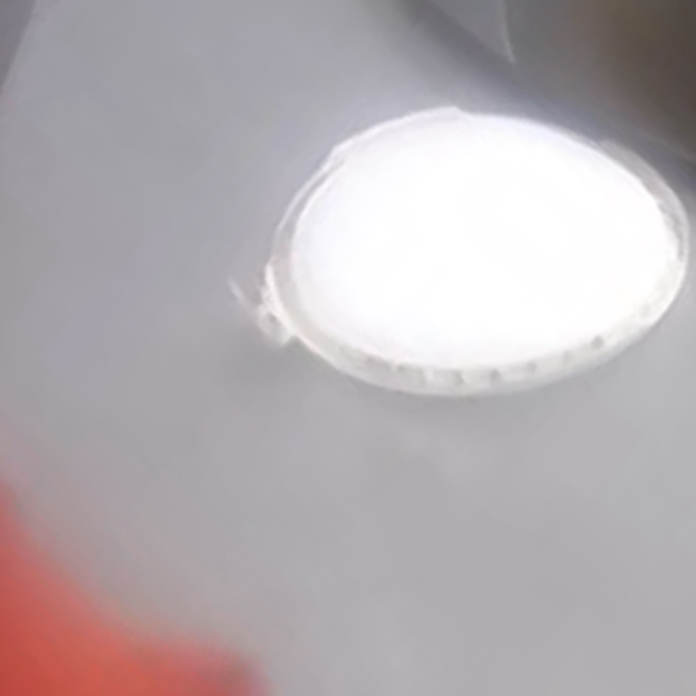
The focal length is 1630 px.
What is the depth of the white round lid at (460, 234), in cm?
69.5
